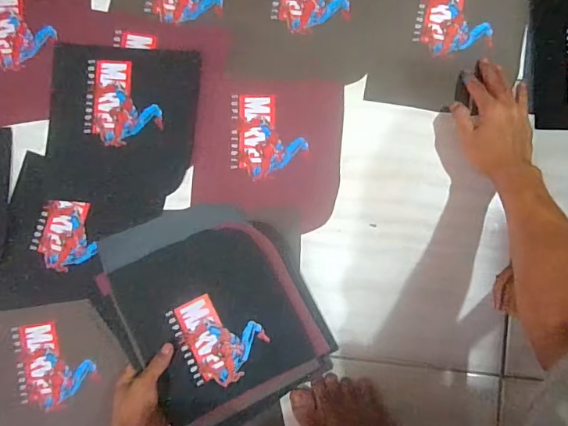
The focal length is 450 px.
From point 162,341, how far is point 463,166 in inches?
18.53

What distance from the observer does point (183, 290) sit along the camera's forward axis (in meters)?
0.619

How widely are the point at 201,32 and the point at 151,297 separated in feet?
1.226

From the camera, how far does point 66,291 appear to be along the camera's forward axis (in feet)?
2.090

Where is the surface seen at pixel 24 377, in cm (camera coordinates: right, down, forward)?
(-35.9, 22.9, 64.7)

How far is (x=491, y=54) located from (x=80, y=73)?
1.888 ft

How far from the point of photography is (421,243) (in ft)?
2.005

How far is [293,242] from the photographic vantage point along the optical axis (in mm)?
617

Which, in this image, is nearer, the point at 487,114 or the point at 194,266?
the point at 487,114

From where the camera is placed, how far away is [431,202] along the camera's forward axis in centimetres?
61.0

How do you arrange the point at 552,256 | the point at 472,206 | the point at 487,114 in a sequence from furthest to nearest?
the point at 472,206 > the point at 487,114 > the point at 552,256

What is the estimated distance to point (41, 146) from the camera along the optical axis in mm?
650

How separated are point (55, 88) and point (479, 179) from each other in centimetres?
60.3

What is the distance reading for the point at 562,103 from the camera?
0.618 meters

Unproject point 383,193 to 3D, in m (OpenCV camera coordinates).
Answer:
(0.137, -0.027, 0.616)

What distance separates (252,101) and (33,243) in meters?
0.362

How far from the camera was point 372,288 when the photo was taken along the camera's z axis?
61.6 centimetres

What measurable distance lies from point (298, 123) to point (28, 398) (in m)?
0.533

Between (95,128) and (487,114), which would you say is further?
(95,128)

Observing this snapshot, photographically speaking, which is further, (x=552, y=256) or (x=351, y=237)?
(x=351, y=237)

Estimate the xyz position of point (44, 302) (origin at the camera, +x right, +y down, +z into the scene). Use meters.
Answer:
(-0.332, 0.123, 0.644)

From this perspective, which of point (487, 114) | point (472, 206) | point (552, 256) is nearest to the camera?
point (552, 256)

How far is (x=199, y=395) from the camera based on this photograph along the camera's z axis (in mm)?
603
